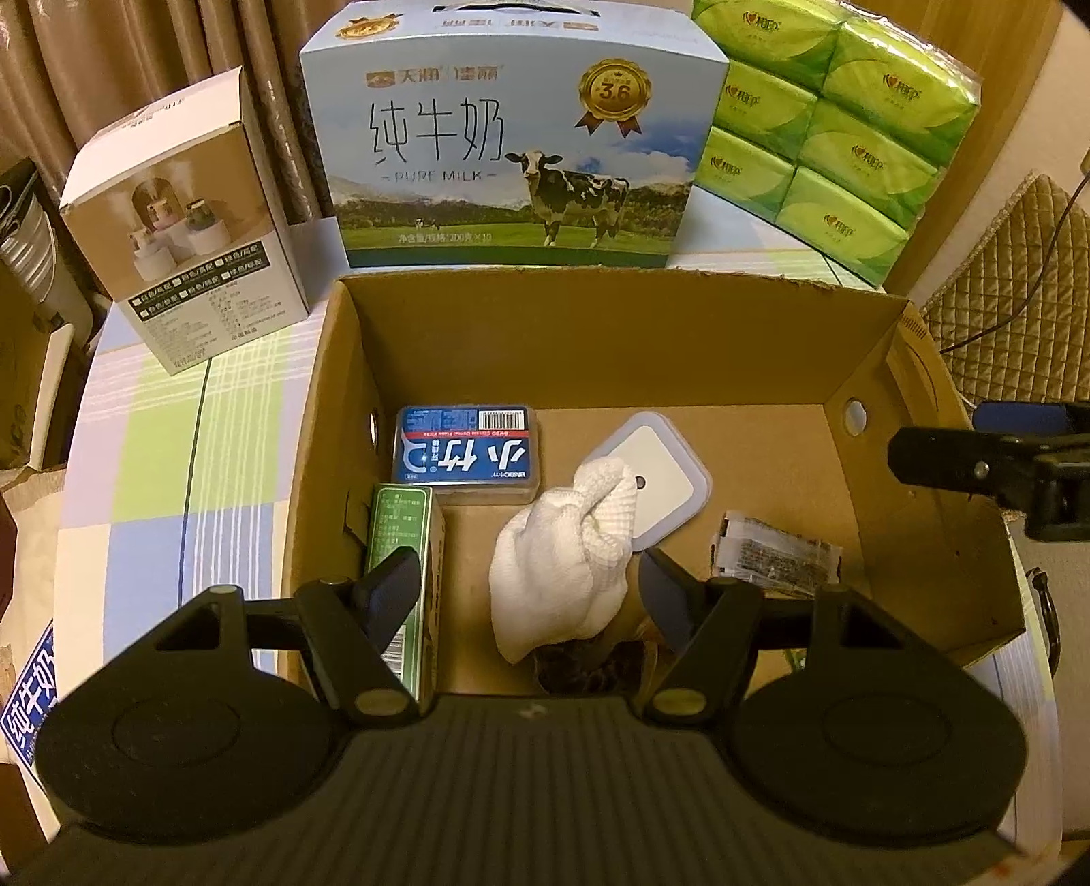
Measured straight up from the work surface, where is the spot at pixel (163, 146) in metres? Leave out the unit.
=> 0.179
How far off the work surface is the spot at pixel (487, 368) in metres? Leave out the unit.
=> 0.053
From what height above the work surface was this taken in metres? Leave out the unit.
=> 0.291
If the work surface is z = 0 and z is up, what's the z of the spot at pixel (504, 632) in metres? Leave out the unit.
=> 0.025
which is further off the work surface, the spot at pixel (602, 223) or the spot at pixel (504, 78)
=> spot at pixel (504, 78)
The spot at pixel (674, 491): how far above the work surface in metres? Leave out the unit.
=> 0.047
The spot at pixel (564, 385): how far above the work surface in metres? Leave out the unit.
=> 0.033
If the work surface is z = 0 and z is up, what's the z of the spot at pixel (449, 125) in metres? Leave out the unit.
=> 0.130
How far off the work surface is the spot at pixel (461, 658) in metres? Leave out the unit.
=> 0.000
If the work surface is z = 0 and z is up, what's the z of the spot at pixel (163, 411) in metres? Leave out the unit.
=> 0.000
